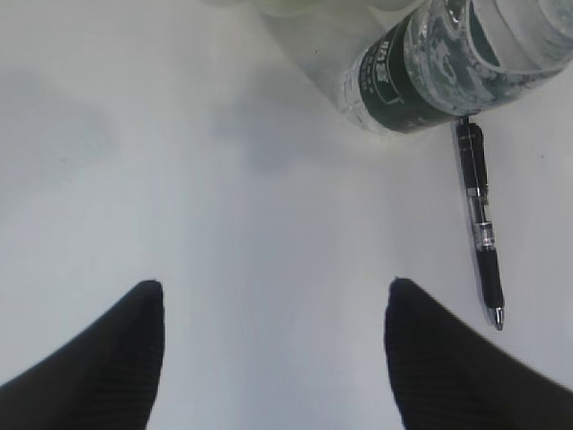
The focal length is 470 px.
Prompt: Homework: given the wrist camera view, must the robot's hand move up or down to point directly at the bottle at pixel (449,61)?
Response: Up

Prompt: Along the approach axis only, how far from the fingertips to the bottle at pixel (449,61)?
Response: 9.2 cm

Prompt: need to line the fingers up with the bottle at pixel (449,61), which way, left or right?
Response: Right

